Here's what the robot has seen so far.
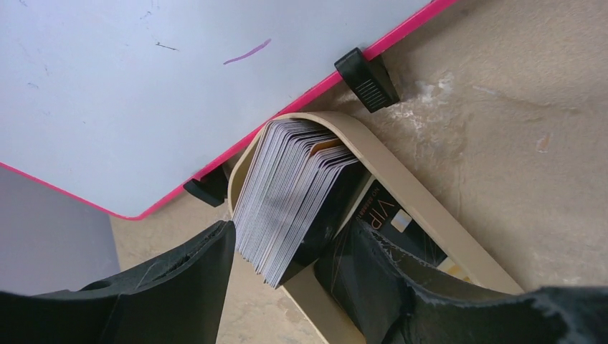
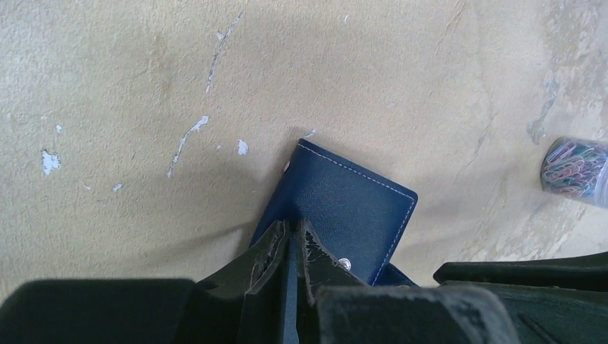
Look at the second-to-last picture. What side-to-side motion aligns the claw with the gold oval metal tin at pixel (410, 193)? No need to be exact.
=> Right by 6 centimeters.
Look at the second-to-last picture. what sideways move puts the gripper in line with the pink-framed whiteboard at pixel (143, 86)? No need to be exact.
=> Left by 9 centimeters.
